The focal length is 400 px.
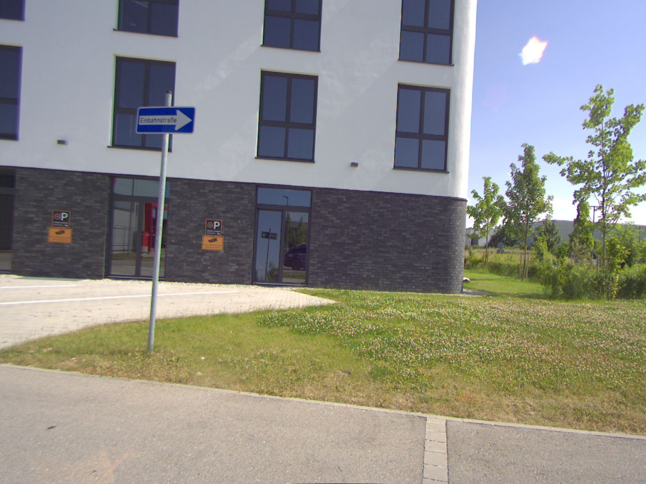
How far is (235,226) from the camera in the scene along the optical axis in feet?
38.4

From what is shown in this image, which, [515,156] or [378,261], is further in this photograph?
[515,156]

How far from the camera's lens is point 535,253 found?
2198 centimetres

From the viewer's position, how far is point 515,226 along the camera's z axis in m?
19.6

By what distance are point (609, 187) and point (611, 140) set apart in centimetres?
202

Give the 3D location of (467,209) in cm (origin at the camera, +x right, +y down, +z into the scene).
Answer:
(993, -217, 2677)

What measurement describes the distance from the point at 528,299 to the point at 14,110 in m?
14.8

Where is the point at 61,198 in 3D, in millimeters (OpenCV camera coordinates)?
(-7250, -1154, 11445)

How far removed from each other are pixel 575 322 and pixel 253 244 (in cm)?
853

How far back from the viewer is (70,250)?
11495 millimetres

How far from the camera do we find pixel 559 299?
1018cm

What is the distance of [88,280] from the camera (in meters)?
10.1

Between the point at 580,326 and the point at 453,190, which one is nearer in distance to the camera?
the point at 580,326

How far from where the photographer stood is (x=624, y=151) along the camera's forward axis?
13.2 metres

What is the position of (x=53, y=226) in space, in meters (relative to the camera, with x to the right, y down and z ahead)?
(-7.49, -0.41, 11.45)

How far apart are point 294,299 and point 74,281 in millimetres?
5651

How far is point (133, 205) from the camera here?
38.4ft

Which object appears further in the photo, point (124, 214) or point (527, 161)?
point (527, 161)

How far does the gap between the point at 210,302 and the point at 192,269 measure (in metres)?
4.11

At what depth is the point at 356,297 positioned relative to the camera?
939 cm

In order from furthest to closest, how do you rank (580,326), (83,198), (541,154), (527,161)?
(527,161), (541,154), (83,198), (580,326)

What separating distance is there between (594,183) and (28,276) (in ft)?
55.0

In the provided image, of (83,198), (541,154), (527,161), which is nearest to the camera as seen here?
(83,198)
